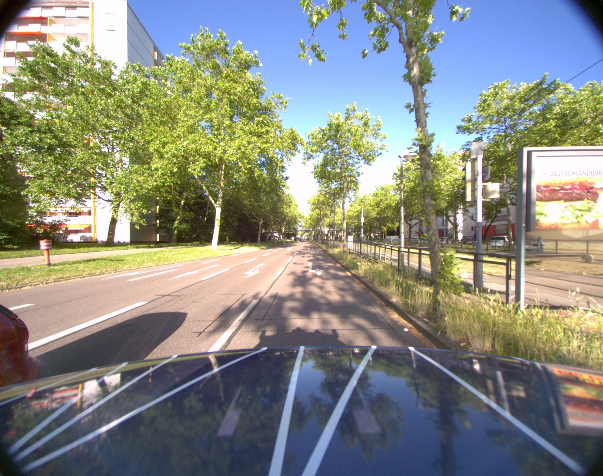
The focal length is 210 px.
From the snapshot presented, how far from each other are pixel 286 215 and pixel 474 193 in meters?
47.5

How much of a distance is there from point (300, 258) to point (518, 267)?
14.9 meters

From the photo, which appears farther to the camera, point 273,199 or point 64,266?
point 273,199

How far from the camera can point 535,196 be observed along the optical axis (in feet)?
10.3

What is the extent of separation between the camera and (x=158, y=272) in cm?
1146

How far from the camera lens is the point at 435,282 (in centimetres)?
414

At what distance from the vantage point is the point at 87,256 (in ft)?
47.7

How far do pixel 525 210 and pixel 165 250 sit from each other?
79.3 ft

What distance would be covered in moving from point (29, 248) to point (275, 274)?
18594 millimetres

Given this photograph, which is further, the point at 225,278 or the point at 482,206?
the point at 225,278

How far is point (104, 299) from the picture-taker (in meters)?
6.48

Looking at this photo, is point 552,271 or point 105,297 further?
point 105,297

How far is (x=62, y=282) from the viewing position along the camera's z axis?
28.3 ft

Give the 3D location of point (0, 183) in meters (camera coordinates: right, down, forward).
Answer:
(-19.31, -3.63, 13.53)

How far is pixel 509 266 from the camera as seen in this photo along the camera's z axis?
346cm

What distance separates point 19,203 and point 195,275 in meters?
14.9

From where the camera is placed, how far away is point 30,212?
14.1 meters

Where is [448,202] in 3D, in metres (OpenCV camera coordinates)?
(2.90, -0.76, 4.21)

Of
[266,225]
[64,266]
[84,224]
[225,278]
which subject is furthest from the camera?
[266,225]

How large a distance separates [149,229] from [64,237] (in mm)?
22938

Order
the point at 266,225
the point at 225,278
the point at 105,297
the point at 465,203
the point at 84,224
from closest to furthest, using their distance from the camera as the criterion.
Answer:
the point at 465,203 → the point at 105,297 → the point at 225,278 → the point at 84,224 → the point at 266,225

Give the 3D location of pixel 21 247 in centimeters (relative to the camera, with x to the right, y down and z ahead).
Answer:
(-1865, 46, 1404)

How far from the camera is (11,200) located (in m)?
13.7
